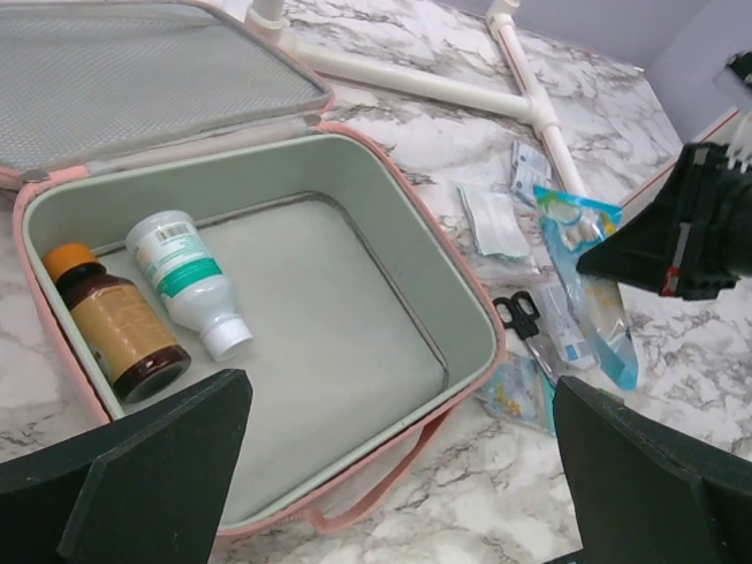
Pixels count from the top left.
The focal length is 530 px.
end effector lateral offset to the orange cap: Left: 20.2 cm.
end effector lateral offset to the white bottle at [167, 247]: Left: 15.3 cm.
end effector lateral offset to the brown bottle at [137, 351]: Left: 15.4 cm.
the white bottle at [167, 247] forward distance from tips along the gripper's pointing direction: 17.1 cm.
